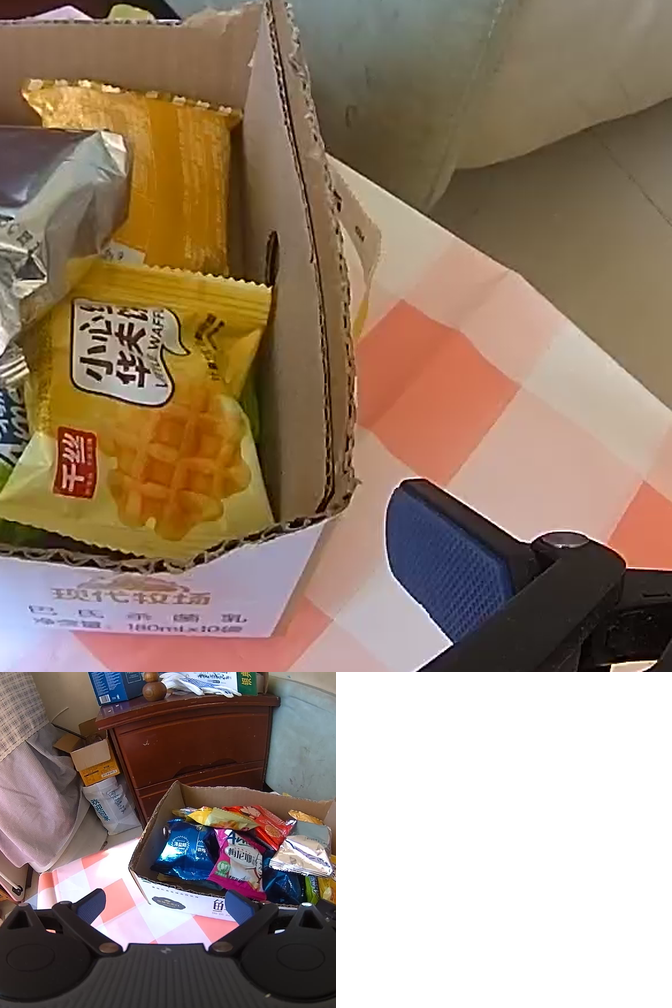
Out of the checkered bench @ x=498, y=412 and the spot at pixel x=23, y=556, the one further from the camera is the checkered bench @ x=498, y=412.
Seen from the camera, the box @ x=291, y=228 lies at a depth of 227 millimetres.
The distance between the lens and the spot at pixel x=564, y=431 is 294 millimetres.
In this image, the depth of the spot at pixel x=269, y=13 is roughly 269 millimetres.
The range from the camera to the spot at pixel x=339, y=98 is 480 millimetres.
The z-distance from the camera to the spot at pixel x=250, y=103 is 303 millimetres.
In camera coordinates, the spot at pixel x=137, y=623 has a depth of 205 millimetres.
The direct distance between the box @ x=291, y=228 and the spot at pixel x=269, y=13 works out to 88 millimetres.
